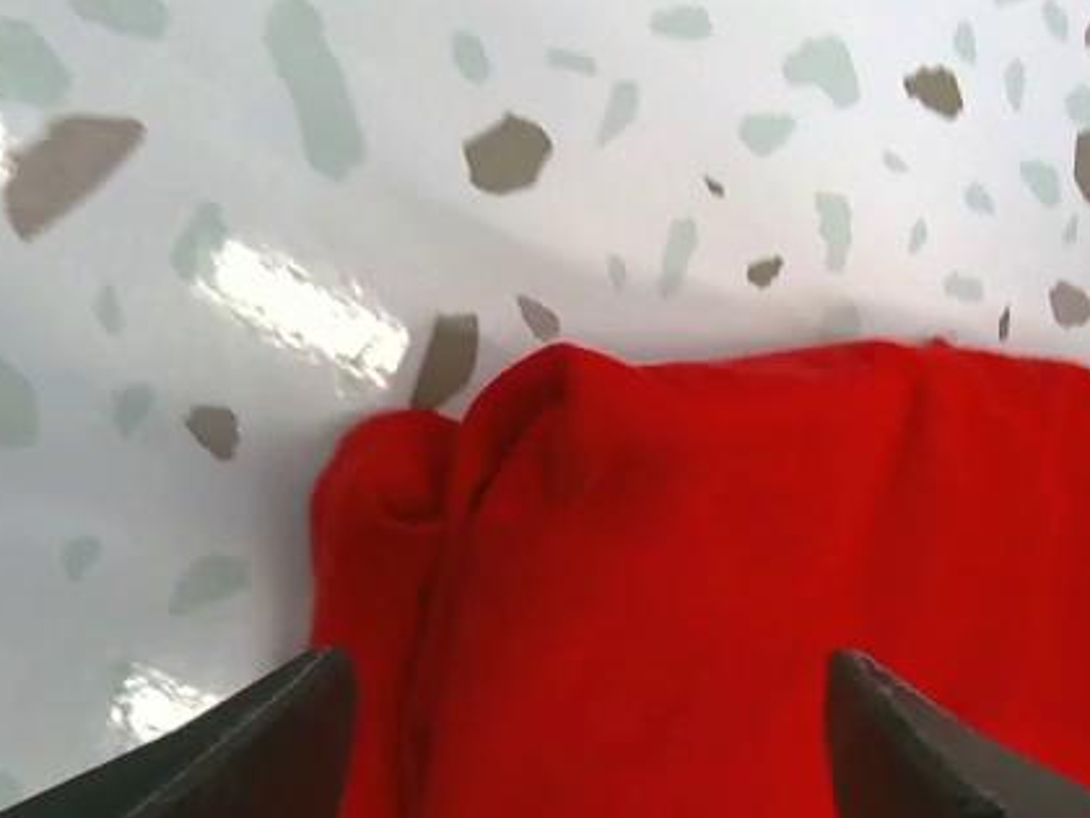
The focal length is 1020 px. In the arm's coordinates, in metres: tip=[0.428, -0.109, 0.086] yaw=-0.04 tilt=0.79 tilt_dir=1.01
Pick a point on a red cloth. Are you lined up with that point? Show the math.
Red cloth: at (593, 585)
Spot straight below the gripper: (463, 579)
Offset right in the image ≈ 0.027 m
Offset up in the image ≈ -0.005 m
Image right, in the arm's axes = (cos(yaw), sin(yaw)) = (cos(-0.04), sin(-0.04)) = (0.999, -0.040)
Image up, in the arm's axes = (-sin(yaw), cos(yaw)) = (0.040, 0.999)
Move = offset right × image right + offset up × image up = 0.027 × (0.999, -0.040) + (-0.005) × (0.040, 0.999) = (0.027, -0.006) m
New position = tip + move = (0.428, -0.109) + (0.027, -0.006) = (0.455, -0.115) m
Length of the move = √(0.027² + (-0.006)²) = 0.028 m
Lined up (within 0.02 m)? 0.028 ≥ 0.02, so no
